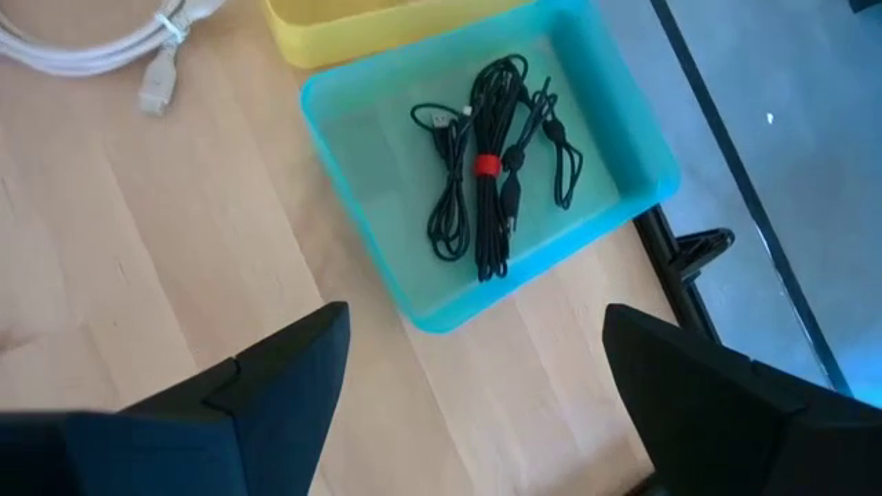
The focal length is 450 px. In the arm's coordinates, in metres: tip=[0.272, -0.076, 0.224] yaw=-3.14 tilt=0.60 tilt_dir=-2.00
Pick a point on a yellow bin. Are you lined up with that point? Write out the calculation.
Yellow bin: at (328, 32)
Where the gripper would land if it went straight down: (366, 324)
Error right in the image ≈ -0.040 m
Error up in the image ≈ 0.194 m
Image right, in the arm's axes = (cos(yaw), sin(yaw)) = (cos(-3.14), sin(-3.14)) = (-1.000, -0.002)
Image up, in the arm's axes = (-sin(yaw), cos(yaw)) = (0.002, -1.000)
Move = error right * image right + error up * image up = -0.040 * (-1.000, -0.002) + 0.194 * (0.002, -1.000) = (0.040, -0.194) m
New position = tip + move = (0.272, -0.076) + (0.040, -0.194) = (0.312, -0.270) m
Distance to move = sqrt(0.040^2 + (-0.194)^2) = 0.198 m
Lined up (within 0.02 m)? 0.198 >= 0.02, so no
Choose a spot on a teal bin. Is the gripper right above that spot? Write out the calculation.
Teal bin: at (360, 97)
Where the gripper would land if it went straight down: (366, 324)
Error right in the image ≈ -0.014 m
Error up in the image ≈ 0.168 m
Image right, in the arm's axes = (cos(yaw), sin(yaw)) = (cos(-3.14), sin(-3.14)) = (-1.000, -0.002)
Image up, in the arm's axes = (-sin(yaw), cos(yaw)) = (0.002, -1.000)
Move = error right * image right + error up * image up = -0.014 * (-1.000, -0.002) + 0.168 * (0.002, -1.000) = (0.014, -0.168) m
New position = tip + move = (0.272, -0.076) + (0.014, -0.168) = (0.286, -0.244) m
Distance to move = sqrt(0.014^2 + (-0.168)^2) = 0.169 m
Lined up (within 0.02 m)? 0.169 >= 0.02, so no
